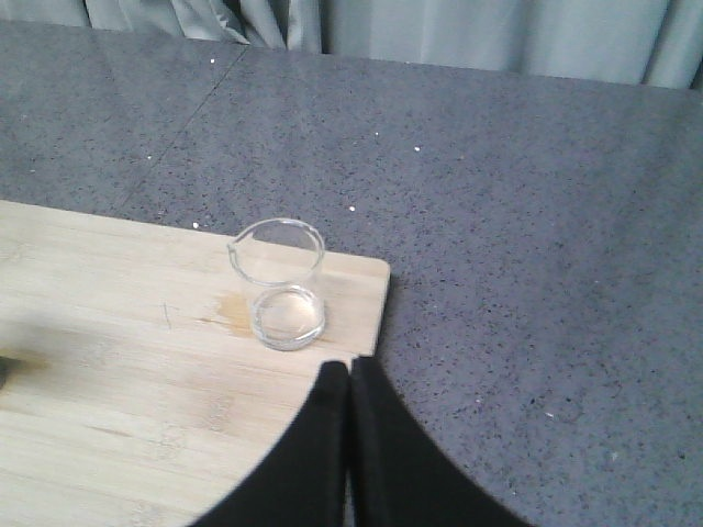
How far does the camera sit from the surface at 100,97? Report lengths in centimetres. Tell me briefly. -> The distance between the lens and the surface at 100,97 is 53.6 centimetres.
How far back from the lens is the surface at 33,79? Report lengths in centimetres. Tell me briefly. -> Seen from the camera, the surface at 33,79 lies at a depth of 55.8 centimetres.
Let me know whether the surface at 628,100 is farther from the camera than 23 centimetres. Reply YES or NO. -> YES
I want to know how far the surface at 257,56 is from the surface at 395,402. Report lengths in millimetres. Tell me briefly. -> As the crow flies, the surface at 257,56 to the surface at 395,402 is 577 millimetres.
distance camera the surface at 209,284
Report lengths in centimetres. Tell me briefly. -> Along the camera's viewing axis, the surface at 209,284 is 33.9 centimetres out.
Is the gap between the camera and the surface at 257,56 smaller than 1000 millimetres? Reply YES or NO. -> YES
